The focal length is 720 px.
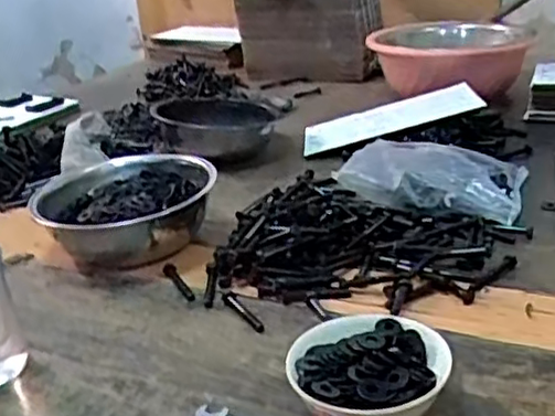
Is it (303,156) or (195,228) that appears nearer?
(195,228)

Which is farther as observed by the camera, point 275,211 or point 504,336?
point 275,211

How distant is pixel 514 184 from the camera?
111.0cm

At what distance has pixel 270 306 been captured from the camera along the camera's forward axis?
2.763 ft

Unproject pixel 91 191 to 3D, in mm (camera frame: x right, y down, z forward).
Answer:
(-285, -25, 1100)

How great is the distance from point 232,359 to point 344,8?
1281 millimetres

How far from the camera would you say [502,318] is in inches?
30.31

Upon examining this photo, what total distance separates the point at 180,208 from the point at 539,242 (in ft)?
1.57

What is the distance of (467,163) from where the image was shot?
107.9cm

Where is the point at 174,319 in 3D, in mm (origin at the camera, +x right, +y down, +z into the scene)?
(-119, 129, 835)

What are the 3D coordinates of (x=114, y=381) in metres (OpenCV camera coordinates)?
(-0.164, 0.174, 0.726)

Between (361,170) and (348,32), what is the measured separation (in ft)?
2.75

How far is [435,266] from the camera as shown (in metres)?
0.87

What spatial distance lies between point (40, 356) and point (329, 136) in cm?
79.2

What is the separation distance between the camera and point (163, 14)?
2662 mm

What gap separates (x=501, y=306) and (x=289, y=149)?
0.71m

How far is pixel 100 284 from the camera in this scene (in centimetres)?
93.6

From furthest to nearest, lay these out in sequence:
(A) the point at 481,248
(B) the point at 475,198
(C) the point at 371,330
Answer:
1. (B) the point at 475,198
2. (A) the point at 481,248
3. (C) the point at 371,330

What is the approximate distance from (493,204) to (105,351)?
1.851 feet

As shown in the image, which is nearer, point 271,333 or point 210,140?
point 271,333

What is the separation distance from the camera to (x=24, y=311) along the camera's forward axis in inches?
34.27

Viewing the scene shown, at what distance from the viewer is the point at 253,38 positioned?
80.48 inches

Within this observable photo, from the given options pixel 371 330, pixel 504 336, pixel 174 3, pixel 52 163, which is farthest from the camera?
pixel 174 3
